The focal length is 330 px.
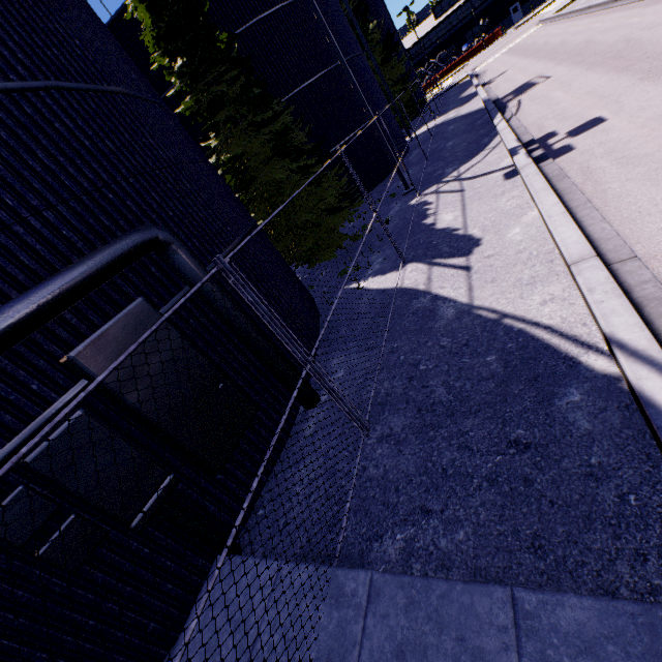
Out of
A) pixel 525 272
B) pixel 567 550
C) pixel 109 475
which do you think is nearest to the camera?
pixel 567 550

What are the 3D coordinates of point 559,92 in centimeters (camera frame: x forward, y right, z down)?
(1242, 856, -895)

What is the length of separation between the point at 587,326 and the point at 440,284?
305 cm

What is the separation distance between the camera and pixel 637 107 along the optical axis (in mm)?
7840

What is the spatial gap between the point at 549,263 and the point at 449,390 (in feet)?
10.2

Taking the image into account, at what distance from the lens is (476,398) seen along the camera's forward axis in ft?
14.9

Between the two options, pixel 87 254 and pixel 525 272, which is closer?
pixel 87 254

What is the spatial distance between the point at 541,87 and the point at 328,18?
1118cm

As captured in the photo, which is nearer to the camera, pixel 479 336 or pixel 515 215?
pixel 479 336

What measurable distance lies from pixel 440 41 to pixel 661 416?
81370 mm

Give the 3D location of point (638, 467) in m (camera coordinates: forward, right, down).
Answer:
(3.00, 2.79, 1.23)

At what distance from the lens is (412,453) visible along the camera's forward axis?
4.15 metres

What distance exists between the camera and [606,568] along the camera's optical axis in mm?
2643

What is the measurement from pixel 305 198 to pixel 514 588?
1114 centimetres

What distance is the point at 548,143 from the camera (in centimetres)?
934

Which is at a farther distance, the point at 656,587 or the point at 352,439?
the point at 352,439

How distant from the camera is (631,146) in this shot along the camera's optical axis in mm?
6715

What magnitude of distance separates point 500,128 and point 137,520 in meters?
15.5

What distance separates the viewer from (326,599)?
10.7ft

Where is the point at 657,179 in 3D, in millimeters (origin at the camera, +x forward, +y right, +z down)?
(5492, 5415, -2514)

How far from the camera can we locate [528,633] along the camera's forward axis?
2301 millimetres

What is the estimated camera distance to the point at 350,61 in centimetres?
1800

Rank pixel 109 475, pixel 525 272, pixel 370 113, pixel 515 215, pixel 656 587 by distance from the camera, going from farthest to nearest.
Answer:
pixel 370 113 > pixel 515 215 > pixel 525 272 > pixel 109 475 > pixel 656 587
